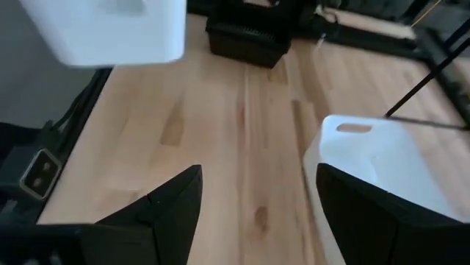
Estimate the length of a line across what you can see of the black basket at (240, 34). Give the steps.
Real size ≈ 15.8 cm
Edges: (207, 22), (289, 43)
Size in pixels = √((289 - 207)² + (43 - 22)²) = 85 px
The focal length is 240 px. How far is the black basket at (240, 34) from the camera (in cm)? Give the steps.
Depth = focal length × real size / size in pixels = 240 × 15.8 / 85 = 44.6 cm
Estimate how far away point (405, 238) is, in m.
0.06
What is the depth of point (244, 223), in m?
0.30
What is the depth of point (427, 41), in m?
0.68
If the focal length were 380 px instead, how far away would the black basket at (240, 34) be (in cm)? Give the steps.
Depth = focal length × real size / size in pixels = 380 × 15.8 / 85 = 70.6 cm
